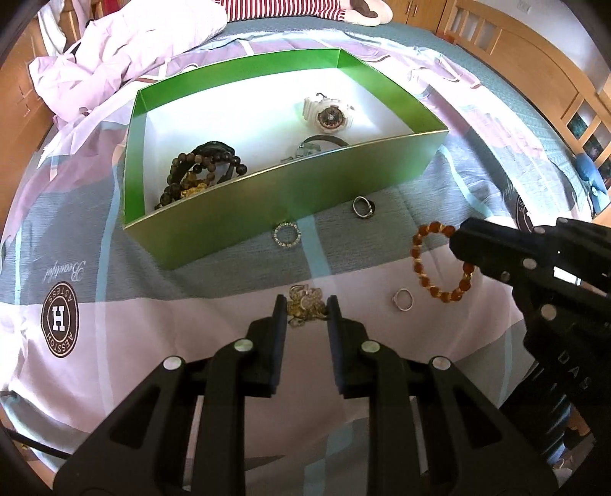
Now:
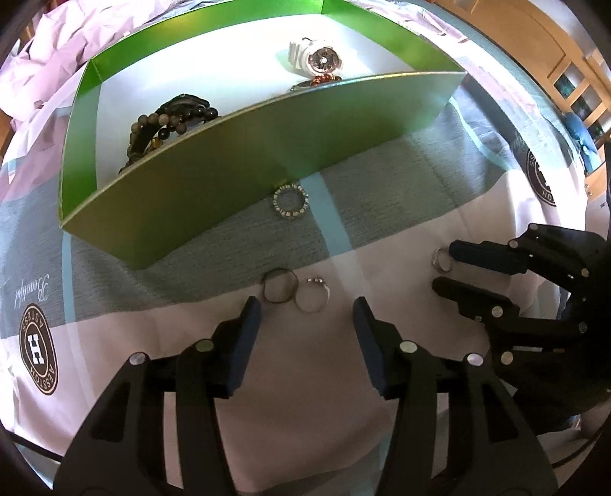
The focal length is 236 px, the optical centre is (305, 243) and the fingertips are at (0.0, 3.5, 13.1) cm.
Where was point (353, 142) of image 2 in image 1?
[341, 193]
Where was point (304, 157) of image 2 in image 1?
[303, 203]
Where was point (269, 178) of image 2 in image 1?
[273, 217]
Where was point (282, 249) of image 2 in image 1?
[276, 269]
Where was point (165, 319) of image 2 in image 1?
[181, 308]
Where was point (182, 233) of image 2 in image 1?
[204, 248]
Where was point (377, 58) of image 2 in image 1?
[379, 114]
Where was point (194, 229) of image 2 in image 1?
[214, 247]
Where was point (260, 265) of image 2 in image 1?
[258, 278]
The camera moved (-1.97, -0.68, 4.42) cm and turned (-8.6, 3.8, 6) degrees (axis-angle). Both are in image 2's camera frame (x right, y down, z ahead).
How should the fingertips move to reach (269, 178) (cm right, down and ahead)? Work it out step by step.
Match in image 1: (273, 217)
Lens distortion: small
Without the rotation = (273, 217) rotated by (8.6, -3.8, -6) degrees = (251, 184)
Shift in x = 251 - 269 = -18 px
Pixels from centre = 251 - 305 = -54 px
Depth = (focal length * move right - pixels from centre * move ahead) / shift = (236 * (-1.97) - (-54) * 4.42) / (-18) = (-464.92 - (-238.68)) / (-18) = -226.24 / (-18) = 12.6 cm
Right of the camera ≈ -2.0 cm
Down from the camera ≈ -3.6 cm
Offset = (right, down, depth) - fingertips = (-2.0, -3.6, 12.6) - (0.0, 3.5, 13.1) = (-2.0, -7.1, -0.5) cm
If I closed now, would that point be between the fingertips? no
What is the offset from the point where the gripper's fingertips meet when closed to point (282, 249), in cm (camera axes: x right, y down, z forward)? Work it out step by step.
Match in image 1: (276, 269)
Lens distortion: small
Without the rotation = (276, 269) rotated by (8.6, -3.8, -6) degrees = (261, 237)
Shift in x = 261 - 282 = -21 px
Pixels from centre = 261 - 305 = -44 px
Depth = (focal length * move right - pixels from centre * move ahead) / shift = (236 * (-1.97) - (-44) * 4.42) / (-21) = (-464.92 - (-194.48)) / (-21) = -270.44 / (-21) = 12.9 cm
Right of the camera = (x - centre x) * depth / focal length = (282 - 305) * 12.9 / 236 = -1.3 cm
Down from the camera = (y - centre y) * depth / focal length = (249 - 243) * 12.9 / 236 = 0.3 cm
Offset = (right, down, depth) - fingertips = (-1.3, 0.3, 12.9) - (0.0, 3.5, 13.1) = (-1.3, -3.2, -0.2) cm
If I closed now, would that point be between the fingertips? no
